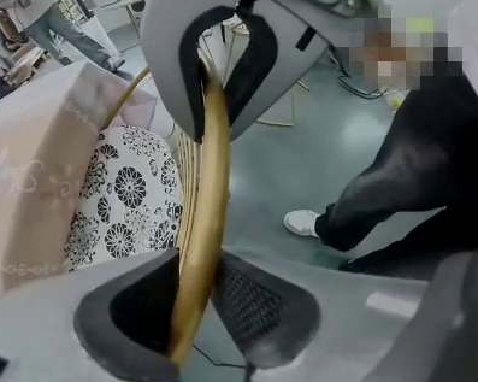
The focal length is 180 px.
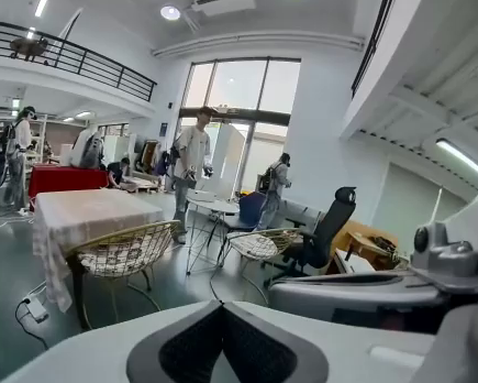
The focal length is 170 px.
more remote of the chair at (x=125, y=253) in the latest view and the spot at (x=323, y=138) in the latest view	The spot at (x=323, y=138) in the latest view
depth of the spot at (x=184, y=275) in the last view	52.4in
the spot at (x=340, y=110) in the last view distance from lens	132.3in
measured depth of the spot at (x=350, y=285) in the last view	2.8in
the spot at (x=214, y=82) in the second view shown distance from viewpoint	180.7in
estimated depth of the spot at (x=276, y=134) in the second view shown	164.6in
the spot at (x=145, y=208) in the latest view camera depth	35.7in
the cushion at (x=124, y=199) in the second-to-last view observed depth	13.8in
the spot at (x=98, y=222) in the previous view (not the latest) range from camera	13.4in
